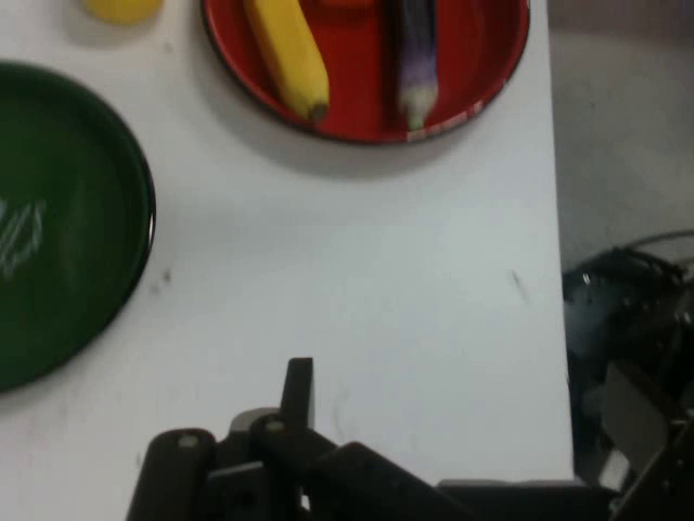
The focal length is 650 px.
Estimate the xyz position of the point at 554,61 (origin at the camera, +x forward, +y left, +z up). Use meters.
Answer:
(1.177, -0.368, 0.354)

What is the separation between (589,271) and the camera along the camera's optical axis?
0.882 m

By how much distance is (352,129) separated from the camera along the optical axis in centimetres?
48.0

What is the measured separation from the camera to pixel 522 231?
1.559 ft

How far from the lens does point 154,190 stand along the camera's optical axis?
43.7cm

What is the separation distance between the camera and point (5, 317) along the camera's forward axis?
418mm

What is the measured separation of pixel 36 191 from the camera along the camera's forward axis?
44.4 cm

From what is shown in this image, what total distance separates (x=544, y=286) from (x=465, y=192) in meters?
0.087

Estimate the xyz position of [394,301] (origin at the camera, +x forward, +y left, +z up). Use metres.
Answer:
(0.450, -0.032, -0.029)

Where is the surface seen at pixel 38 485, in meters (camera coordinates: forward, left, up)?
(0.395, 0.184, -0.135)

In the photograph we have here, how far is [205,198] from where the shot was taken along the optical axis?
0.460m

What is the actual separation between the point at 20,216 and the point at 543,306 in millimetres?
359

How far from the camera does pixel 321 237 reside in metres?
0.459

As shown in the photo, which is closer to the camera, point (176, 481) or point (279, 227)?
point (176, 481)

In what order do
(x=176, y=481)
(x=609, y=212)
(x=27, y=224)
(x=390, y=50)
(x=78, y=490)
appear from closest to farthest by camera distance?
1. (x=176, y=481)
2. (x=78, y=490)
3. (x=27, y=224)
4. (x=390, y=50)
5. (x=609, y=212)

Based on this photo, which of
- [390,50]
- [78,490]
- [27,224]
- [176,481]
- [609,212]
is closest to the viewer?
[176,481]

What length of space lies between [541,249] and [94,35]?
0.363 m

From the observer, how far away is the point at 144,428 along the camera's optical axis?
410mm

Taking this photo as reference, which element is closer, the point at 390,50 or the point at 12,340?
the point at 12,340

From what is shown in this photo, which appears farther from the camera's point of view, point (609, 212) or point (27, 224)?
point (609, 212)

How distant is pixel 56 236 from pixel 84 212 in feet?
0.076

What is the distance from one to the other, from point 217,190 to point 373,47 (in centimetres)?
16.7

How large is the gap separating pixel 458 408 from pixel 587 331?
1.669ft
